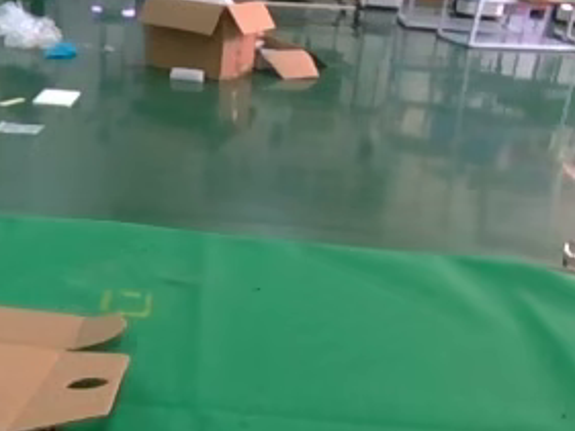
Looking through the camera, the point at (393, 278) is about 0.72 m away.
Looking through the camera, the point at (248, 297) is about 0.66 m away.
Looking through the camera, the point at (29, 52) is about 4.51 m away.
